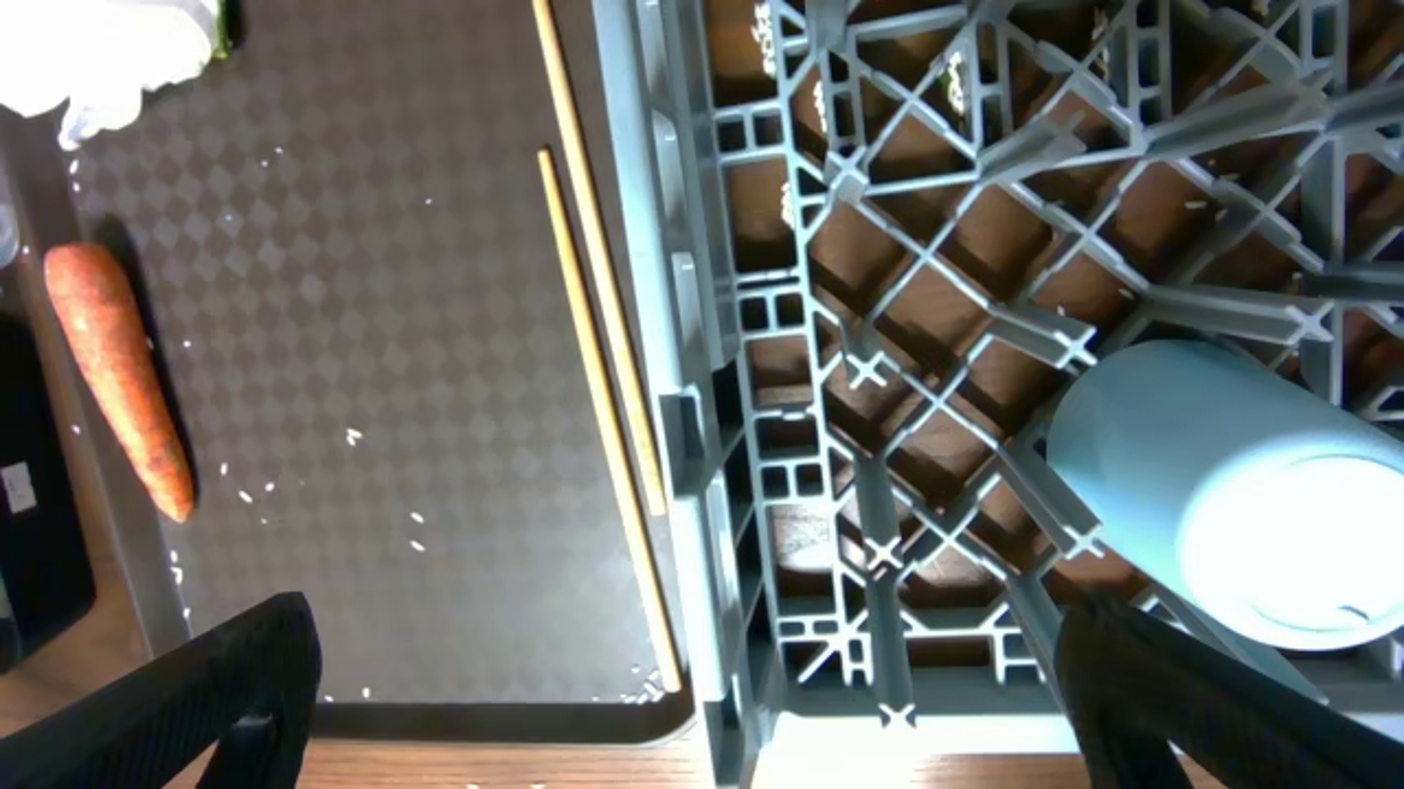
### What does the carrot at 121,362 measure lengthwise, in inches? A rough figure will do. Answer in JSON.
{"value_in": 5}

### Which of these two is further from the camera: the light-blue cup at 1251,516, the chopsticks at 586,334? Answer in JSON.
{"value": "chopsticks"}

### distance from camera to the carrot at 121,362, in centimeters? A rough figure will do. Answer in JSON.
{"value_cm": 32}

